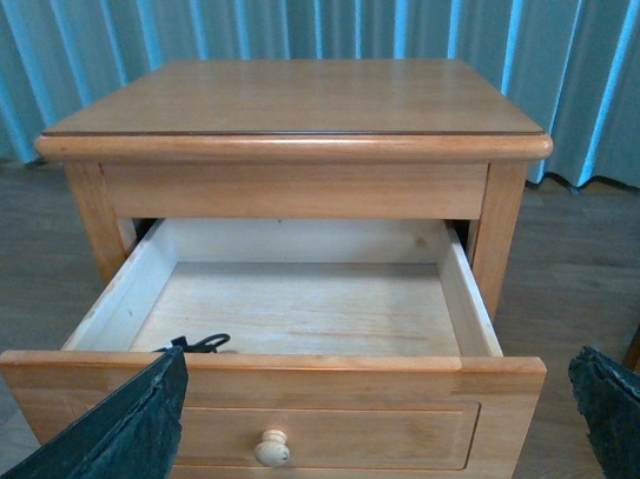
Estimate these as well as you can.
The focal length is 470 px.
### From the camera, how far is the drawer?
about 32.7cm

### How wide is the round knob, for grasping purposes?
about 2.3cm

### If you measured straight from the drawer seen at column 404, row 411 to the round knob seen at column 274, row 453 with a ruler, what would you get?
about 9.6cm

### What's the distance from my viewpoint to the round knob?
about 32.8cm

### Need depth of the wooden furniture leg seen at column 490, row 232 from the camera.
about 48.0cm

